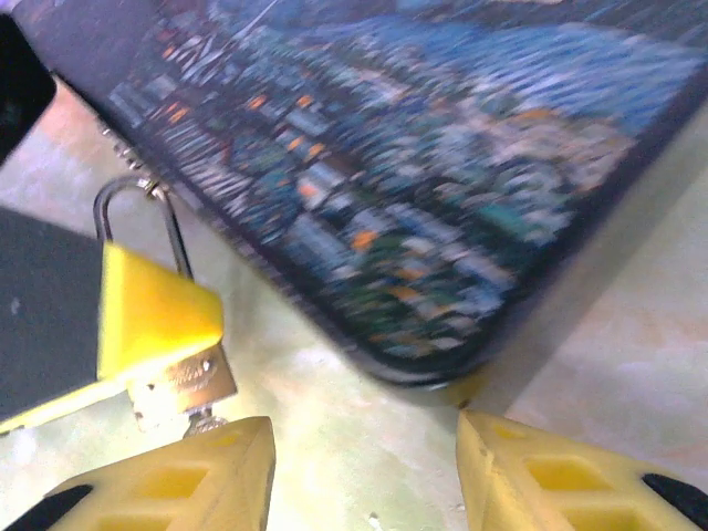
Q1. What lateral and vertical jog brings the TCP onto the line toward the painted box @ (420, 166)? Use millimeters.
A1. About 9 millimetres to the right and 56 millimetres up.

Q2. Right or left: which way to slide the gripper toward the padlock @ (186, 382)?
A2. Left, as far as I can tell.

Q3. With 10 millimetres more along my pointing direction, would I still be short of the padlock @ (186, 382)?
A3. yes

